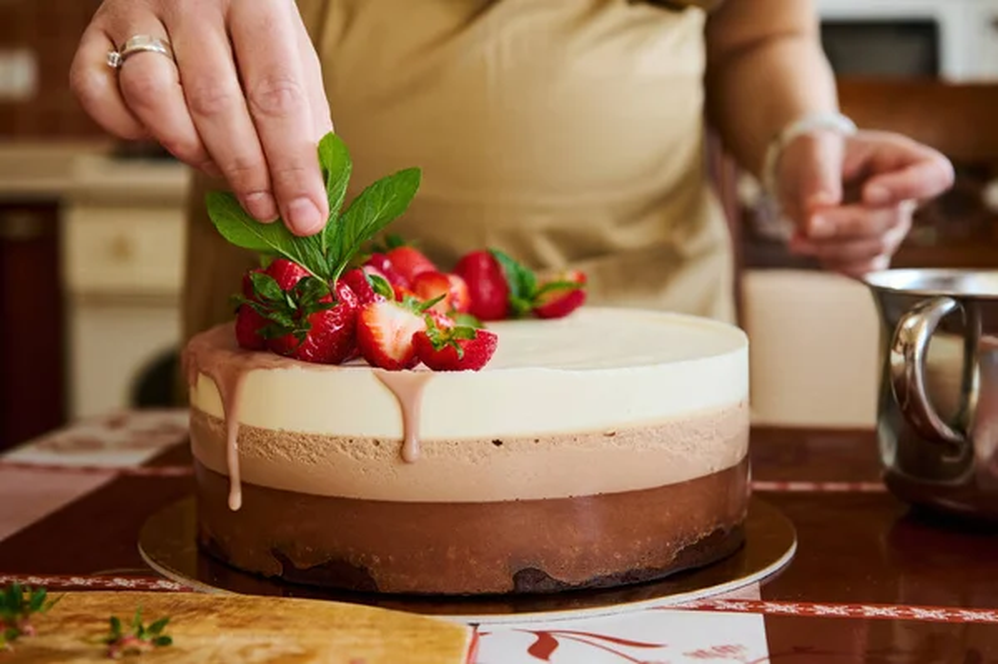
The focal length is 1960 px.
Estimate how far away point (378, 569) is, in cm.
65.9
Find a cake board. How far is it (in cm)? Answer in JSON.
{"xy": [667, 591], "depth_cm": 66.2}
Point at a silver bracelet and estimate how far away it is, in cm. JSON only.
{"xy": [795, 133], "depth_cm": 102.2}
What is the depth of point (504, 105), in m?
0.97
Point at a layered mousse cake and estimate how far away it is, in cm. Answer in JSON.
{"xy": [459, 431], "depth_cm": 65.0}
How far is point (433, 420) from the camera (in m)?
0.65
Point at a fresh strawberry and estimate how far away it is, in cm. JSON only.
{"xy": [323, 332], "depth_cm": 66.7}
